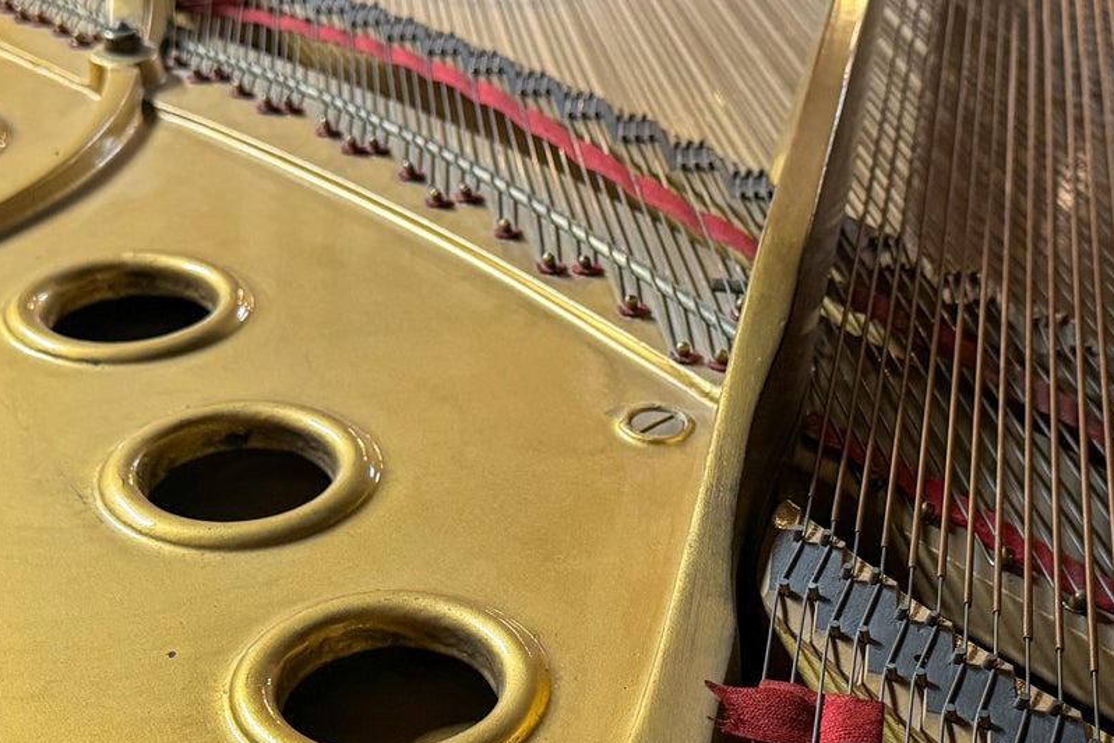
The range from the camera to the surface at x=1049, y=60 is 0.955 meters.
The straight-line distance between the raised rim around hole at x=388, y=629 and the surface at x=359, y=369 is 0.117 meters.
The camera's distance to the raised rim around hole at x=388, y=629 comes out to 0.685 meters.
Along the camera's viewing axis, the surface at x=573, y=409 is 0.759 meters out.
